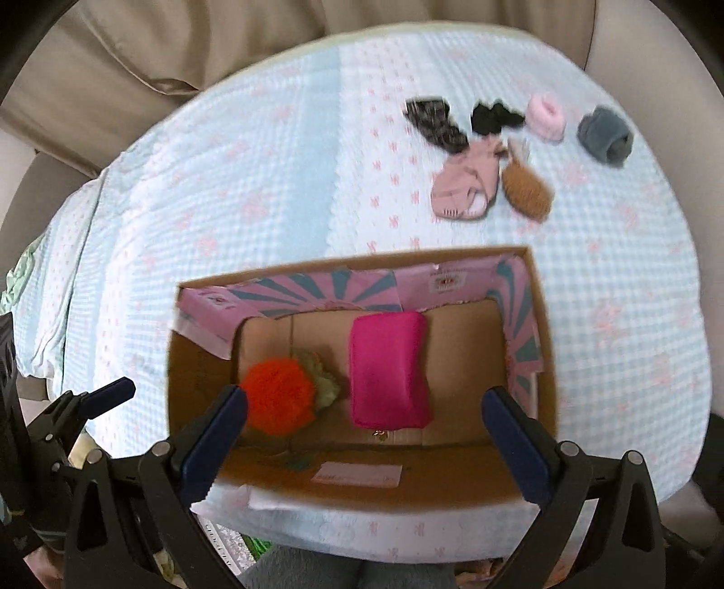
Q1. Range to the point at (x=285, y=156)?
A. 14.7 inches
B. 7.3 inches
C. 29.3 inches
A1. A

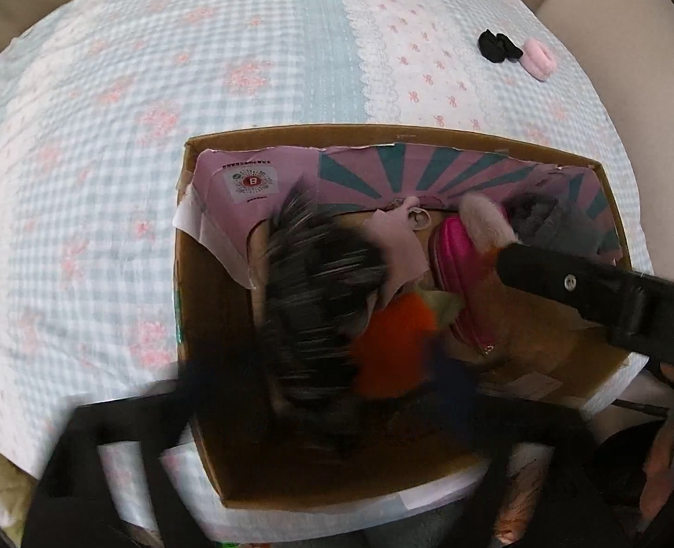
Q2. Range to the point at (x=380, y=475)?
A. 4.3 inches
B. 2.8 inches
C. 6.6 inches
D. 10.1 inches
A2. A

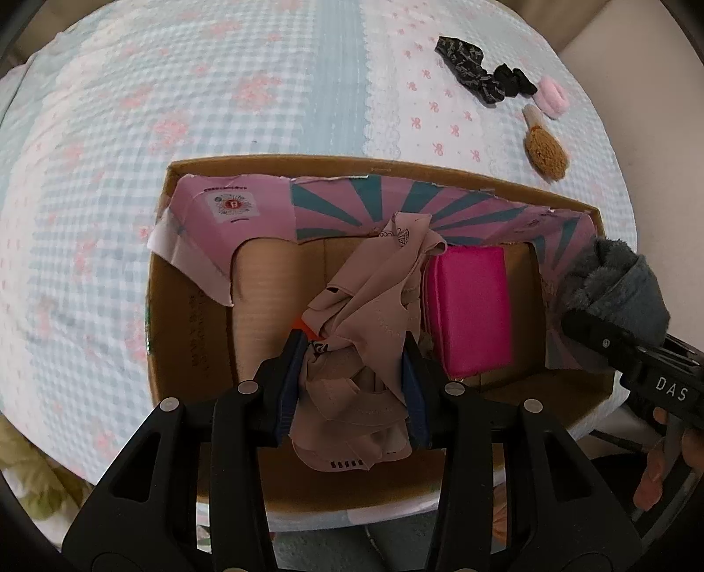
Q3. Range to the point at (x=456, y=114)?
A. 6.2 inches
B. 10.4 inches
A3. B

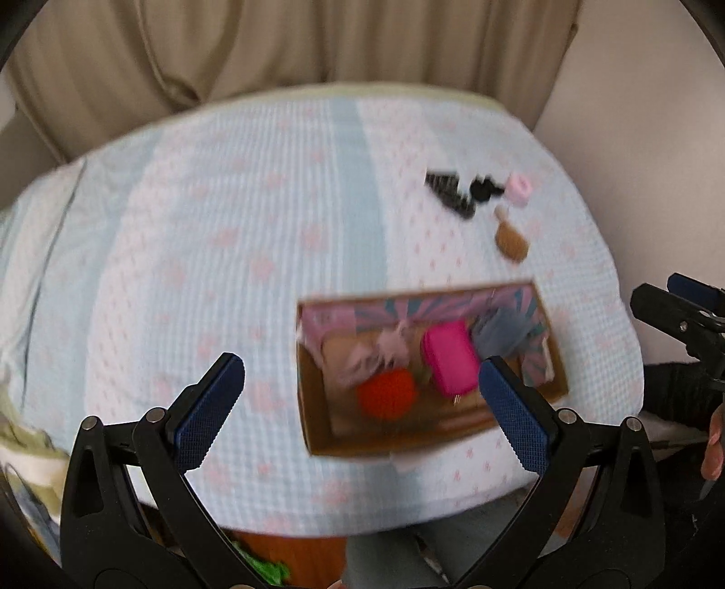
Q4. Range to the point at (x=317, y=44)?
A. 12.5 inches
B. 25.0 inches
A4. B

